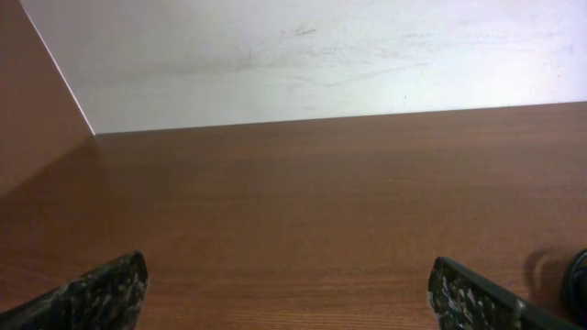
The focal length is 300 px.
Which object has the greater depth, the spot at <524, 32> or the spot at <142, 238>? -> spot at <524, 32>
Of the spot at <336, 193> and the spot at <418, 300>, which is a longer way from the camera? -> spot at <336, 193>
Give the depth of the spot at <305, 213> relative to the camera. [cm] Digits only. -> 37.1
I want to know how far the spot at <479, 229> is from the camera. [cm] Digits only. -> 31.6
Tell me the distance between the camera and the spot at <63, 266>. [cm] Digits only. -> 33.8
